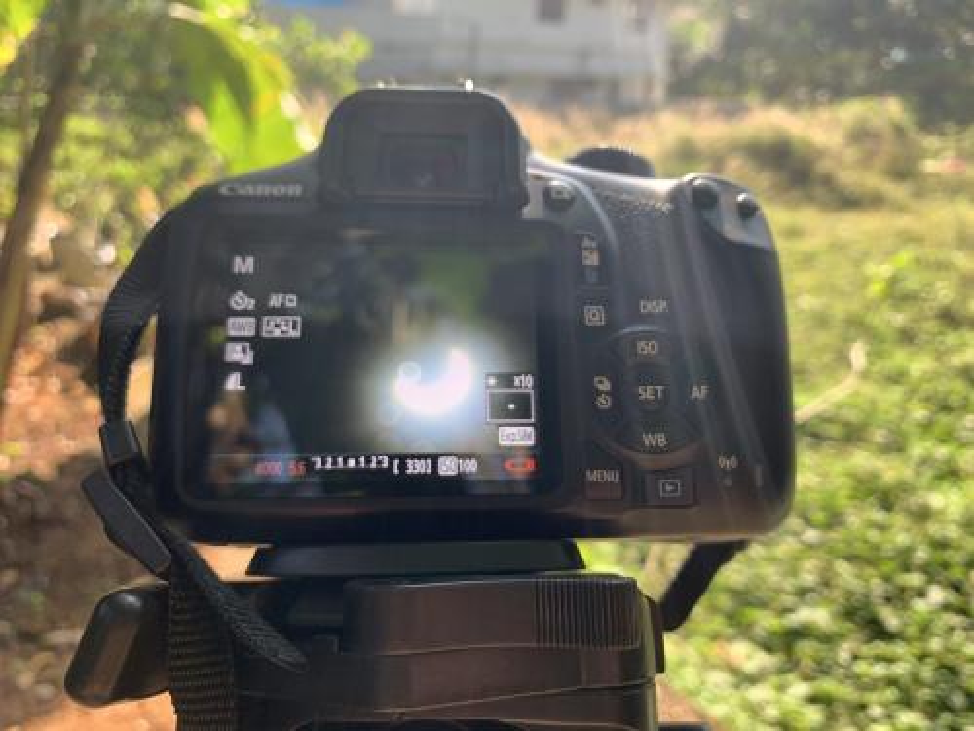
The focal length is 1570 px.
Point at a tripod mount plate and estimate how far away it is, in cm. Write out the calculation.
Pixel: (415, 560)
Endpoints: (248, 568), (579, 556)
Span in pixels = √((579 - 248)² + (568 - 556)²) = 331 px
Real span ≈ 6.6 cm
Distance = focal length · real span / span in pixels = 1570 · 6.6 / 331 = 31.3 cm
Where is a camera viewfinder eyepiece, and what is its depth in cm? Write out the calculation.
Pixel: (423, 151)
Endpoints: (324, 145), (524, 154)
Span in pixels = √((524 - 324)² + (154 - 145)²) = 200 px
Real span ≈ 4.2 cm
Distance = focal length · real span / span in pixels = 1570 · 4.2 / 200 = 33.0 cm
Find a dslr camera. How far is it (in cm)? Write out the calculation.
Pixel: (466, 342)
Endpoints: (162, 336), (782, 353)
Span in pixels = √((782 - 162)² + (353 - 336)²) = 620 px
Real span ≈ 12.6 cm
Distance = focal length · real span / span in pixels = 1570 · 12.6 / 620 = 31.9 cm
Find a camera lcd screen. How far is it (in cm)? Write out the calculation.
Pixel: (374, 365)
Endpoints: (195, 369), (550, 357)
Span in pixels = √((550 - 195)² + (369 - 357)²) = 355 px
Real span ≈ 7.2 cm
Distance = focal length · real span / span in pixels = 1570 · 7.2 / 355 = 31.8 cm
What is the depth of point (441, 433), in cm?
31.9
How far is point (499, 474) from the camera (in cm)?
31.8
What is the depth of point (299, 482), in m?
0.315
